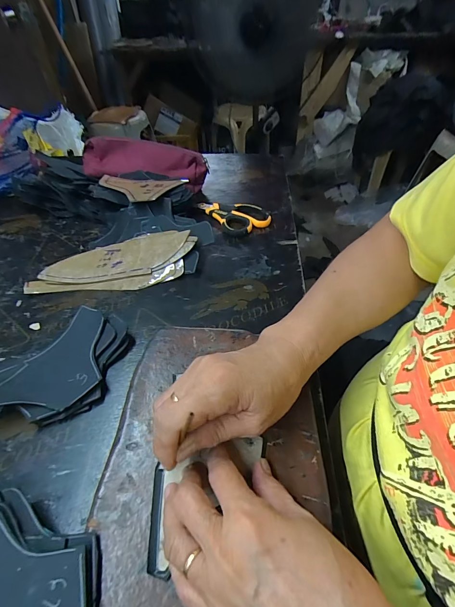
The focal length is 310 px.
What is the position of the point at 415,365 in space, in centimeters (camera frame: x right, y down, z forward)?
(13.3, 4.4, 22.1)

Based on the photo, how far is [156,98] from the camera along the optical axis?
1991 mm

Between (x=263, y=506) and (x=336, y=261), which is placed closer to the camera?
(x=263, y=506)

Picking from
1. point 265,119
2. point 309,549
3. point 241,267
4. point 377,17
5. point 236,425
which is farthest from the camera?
point 377,17

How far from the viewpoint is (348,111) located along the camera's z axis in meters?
1.71

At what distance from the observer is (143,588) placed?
0.20 meters

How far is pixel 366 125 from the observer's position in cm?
155.9

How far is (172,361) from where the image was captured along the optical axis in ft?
1.06

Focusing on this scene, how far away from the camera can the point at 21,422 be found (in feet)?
1.00

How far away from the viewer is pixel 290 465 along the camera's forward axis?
250 mm

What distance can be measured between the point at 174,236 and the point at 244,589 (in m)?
0.40

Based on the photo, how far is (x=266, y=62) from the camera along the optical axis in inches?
49.39

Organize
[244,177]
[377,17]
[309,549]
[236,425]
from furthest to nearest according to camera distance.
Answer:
[377,17], [244,177], [236,425], [309,549]

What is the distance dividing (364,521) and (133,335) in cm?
28.9

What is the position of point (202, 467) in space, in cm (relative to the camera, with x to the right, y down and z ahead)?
(-1.9, 12.7, 24.2)

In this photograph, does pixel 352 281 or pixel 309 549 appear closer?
pixel 309 549

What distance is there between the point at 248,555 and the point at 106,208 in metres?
0.47

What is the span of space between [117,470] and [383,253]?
0.31 m

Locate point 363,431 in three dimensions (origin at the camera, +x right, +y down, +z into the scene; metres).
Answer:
(0.129, 0.121, 0.295)

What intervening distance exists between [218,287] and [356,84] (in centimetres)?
163.9

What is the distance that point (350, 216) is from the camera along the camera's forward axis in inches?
63.39

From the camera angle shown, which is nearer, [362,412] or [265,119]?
[362,412]

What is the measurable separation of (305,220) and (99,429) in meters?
1.68
